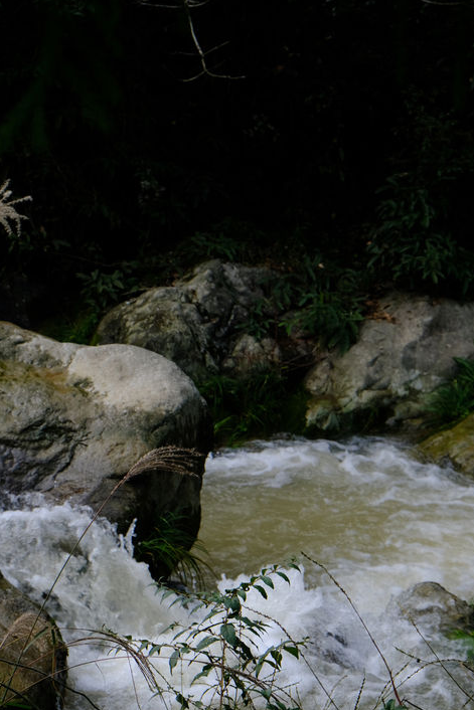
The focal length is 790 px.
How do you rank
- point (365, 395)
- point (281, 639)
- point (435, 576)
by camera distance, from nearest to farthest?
point (281, 639), point (435, 576), point (365, 395)

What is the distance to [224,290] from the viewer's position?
24.7ft

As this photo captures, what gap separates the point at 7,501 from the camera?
3.84 metres

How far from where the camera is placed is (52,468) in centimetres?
392

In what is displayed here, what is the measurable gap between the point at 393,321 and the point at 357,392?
2.90ft

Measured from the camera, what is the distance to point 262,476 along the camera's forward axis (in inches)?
234

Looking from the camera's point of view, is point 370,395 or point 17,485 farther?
point 370,395

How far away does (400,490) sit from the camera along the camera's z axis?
18.9 feet

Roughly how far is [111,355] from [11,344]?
601mm

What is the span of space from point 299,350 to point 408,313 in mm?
1090

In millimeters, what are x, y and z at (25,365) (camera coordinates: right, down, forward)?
(-1195, 60, 4453)

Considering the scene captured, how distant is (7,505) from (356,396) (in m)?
3.86

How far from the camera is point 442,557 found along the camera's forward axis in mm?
4659

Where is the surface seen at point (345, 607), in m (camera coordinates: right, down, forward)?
(0.53, 1.24, 3.87)

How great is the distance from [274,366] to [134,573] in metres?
3.77

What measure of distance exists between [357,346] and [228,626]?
5.63 metres

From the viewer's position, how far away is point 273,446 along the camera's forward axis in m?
6.61

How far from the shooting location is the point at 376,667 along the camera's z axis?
11.2 ft

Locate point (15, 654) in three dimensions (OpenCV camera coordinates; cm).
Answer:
(-77, 104, 269)

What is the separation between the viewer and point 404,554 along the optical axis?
4.66m

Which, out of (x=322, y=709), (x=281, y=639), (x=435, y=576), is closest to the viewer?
(x=322, y=709)

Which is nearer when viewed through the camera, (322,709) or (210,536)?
(322,709)

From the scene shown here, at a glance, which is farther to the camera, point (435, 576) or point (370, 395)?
point (370, 395)
